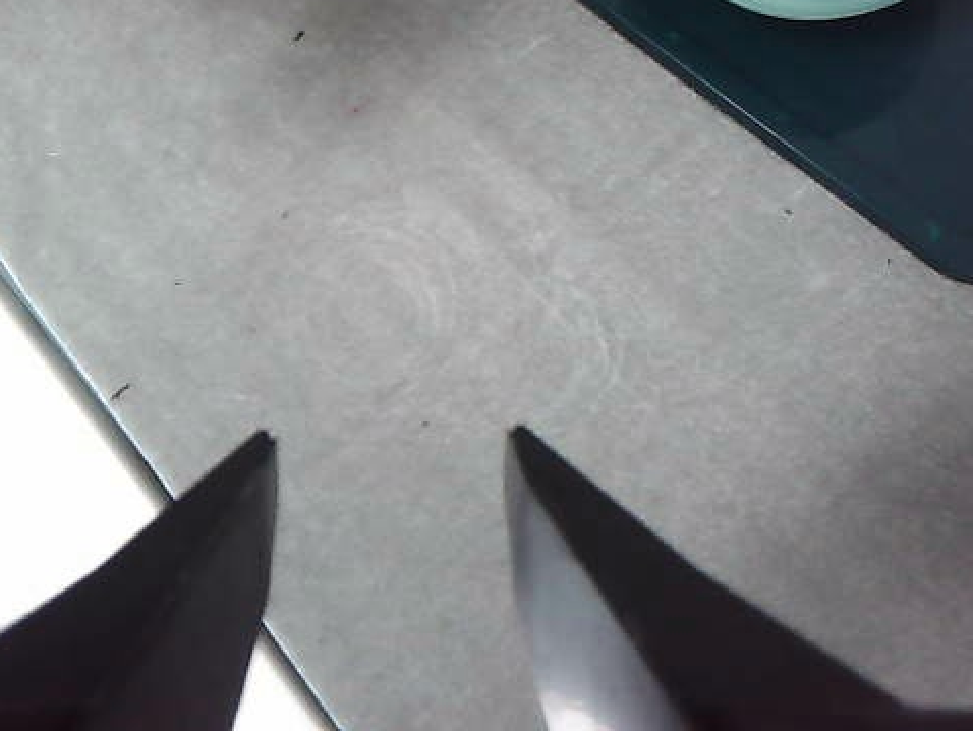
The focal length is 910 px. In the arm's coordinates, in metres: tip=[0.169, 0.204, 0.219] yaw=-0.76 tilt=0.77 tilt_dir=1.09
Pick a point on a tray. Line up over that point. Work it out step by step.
Tray: pixel (892, 104)
Going straight down, the gripper lands at: (542, 536)
Gap right in the picture ≈ 0.126 m
Gap up in the picture ≈ 0.139 m
Picture right, in the arm's axes = (cos(yaw), sin(yaw)) = (cos(-0.76), sin(-0.76)) = (0.725, -0.689)
Picture up, in the arm's axes = (-sin(yaw), cos(yaw)) = (0.689, 0.725)
Move = gap right × picture right + gap up × picture up = 0.126 × (0.725, -0.689) + 0.139 × (0.689, 0.725) = (0.187, 0.014) m
Target = tip + move = (0.169, 0.204) + (0.187, 0.014) = (0.356, 0.218) m
Distance to move = √(0.187² + 0.014²) = 0.188 m
Lined up already (within 0.02 m)? 0.188 ≥ 0.02, so no
